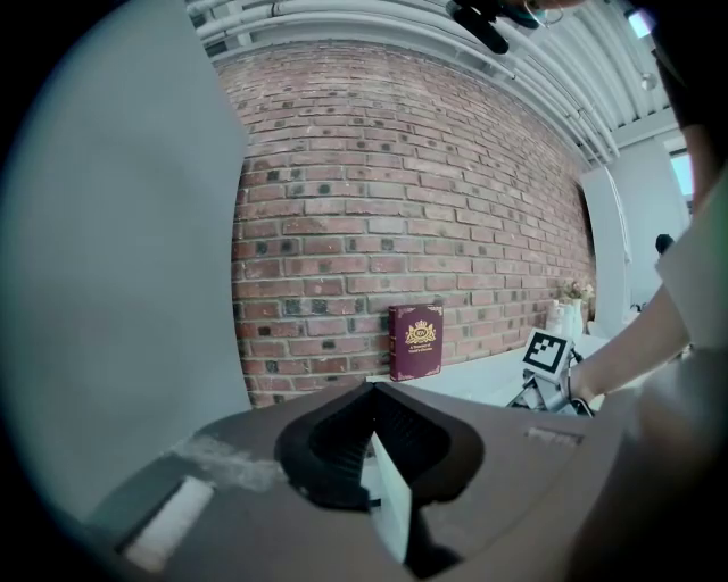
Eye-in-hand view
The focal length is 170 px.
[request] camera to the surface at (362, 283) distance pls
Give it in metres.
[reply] 0.484 metres
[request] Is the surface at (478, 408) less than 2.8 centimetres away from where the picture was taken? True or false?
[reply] false
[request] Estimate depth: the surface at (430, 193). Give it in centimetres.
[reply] 50.3 centimetres
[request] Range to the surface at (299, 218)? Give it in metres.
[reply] 0.448 metres
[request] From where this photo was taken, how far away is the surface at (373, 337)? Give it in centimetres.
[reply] 49.6 centimetres
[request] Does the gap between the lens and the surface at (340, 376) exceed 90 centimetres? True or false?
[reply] false
